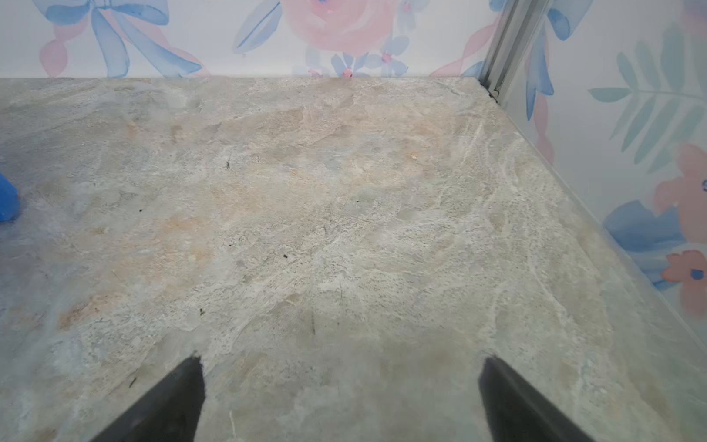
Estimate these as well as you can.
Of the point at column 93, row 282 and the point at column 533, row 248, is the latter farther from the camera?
Yes.
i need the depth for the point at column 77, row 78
Estimated at 342 mm.
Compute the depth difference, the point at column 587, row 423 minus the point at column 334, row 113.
Close to -160 mm.
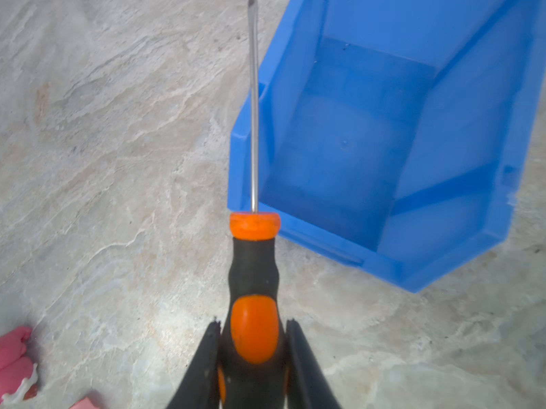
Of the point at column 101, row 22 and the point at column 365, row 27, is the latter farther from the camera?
No.
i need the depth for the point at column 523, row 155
Estimated at 124 mm.
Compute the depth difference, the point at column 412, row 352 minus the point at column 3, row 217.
Close to -37 mm.
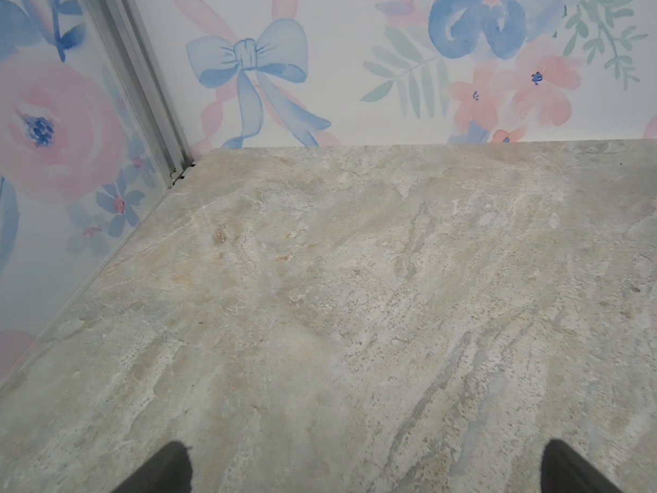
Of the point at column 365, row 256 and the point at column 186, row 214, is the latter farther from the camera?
Yes.
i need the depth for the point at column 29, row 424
Estimated at 222 mm.
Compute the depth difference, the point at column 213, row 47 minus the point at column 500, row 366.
Close to 220 mm.
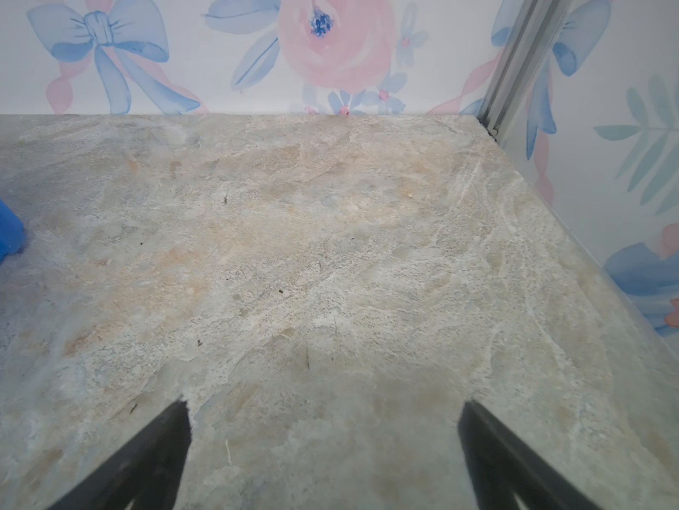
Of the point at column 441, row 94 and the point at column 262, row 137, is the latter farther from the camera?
No.
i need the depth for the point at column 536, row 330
Estimated at 200 mm.
